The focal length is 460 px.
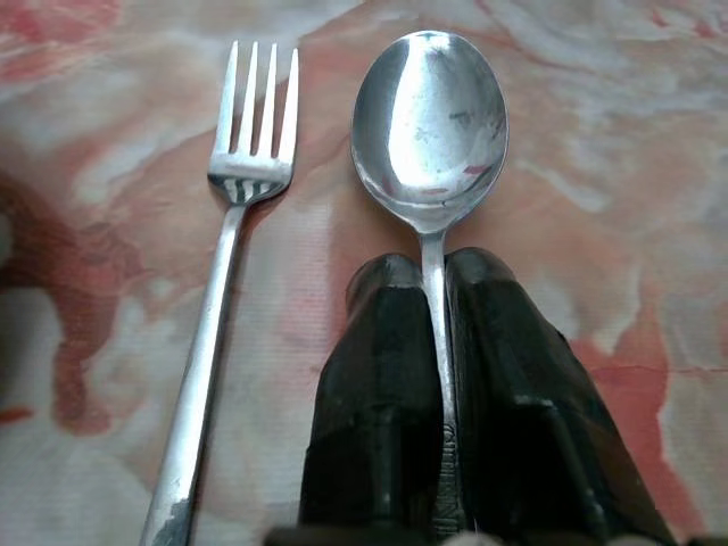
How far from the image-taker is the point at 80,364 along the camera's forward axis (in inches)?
3.92

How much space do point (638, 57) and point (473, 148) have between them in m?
0.14

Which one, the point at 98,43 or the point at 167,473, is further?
the point at 98,43

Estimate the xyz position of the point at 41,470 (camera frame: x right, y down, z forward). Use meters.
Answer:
(-0.062, 0.039, 0.088)

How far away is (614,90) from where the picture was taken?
0.18 meters

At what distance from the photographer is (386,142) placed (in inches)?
4.92

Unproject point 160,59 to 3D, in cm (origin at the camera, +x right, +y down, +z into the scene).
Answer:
(-6.9, -7.0, 15.4)

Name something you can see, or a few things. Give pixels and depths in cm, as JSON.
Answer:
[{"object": "steel spoon", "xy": [430, 120], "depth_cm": 12.2}]

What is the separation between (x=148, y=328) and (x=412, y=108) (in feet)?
0.28

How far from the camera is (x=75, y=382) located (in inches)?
3.84

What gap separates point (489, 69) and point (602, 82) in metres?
0.09

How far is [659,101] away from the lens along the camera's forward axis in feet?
0.60

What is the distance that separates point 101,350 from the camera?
0.332 feet

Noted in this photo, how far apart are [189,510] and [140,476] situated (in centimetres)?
1.3

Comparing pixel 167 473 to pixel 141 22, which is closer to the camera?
pixel 167 473

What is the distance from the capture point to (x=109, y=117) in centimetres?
13.6

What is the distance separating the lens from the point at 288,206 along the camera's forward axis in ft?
0.41

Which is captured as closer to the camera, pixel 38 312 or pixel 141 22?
pixel 38 312
